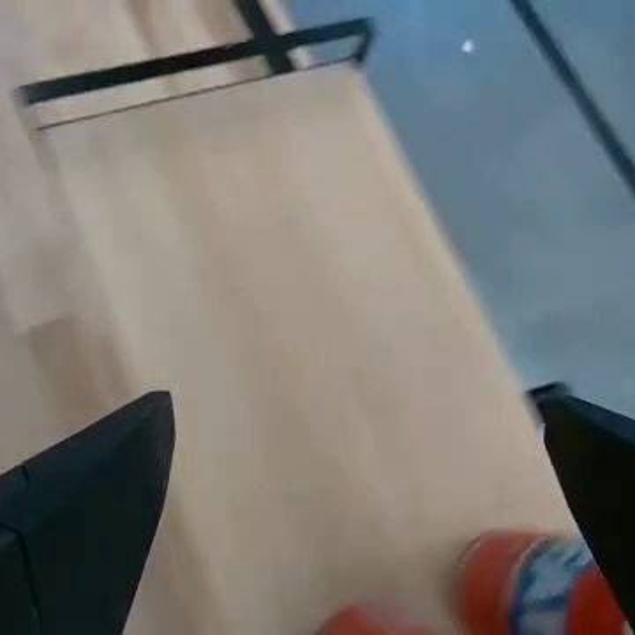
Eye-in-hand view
Query: Is the red can at [531, 590] right of the gripper or left of it?
Result: Right
Query: How far ahead, along the approach direction, is the red can at [531, 590] from the gripper fingers? Roughly is fine.
Result: Roughly 8 centimeters
Query: In the eye-in-hand camera, how far vertically is the red can at [531, 590] from the gripper's approach line? Roughly is fine.
Result: Down 13 centimeters
